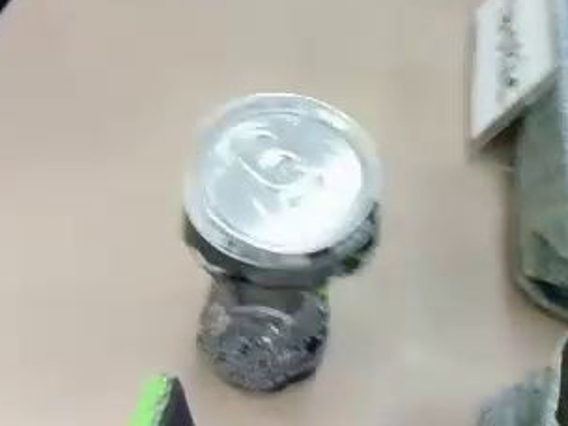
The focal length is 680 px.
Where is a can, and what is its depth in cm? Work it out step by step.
Position in the image: (281, 185)
Edges: (189, 242), (374, 242)
Size in pixels = 374 - 189 = 185 px
Real size ≈ 5.2 cm
Depth = focal length × real size / size in pixels = 680 × 5.2 / 185 = 19.1 cm
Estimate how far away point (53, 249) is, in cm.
30.5
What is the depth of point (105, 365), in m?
0.276
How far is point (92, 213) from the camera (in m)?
0.319
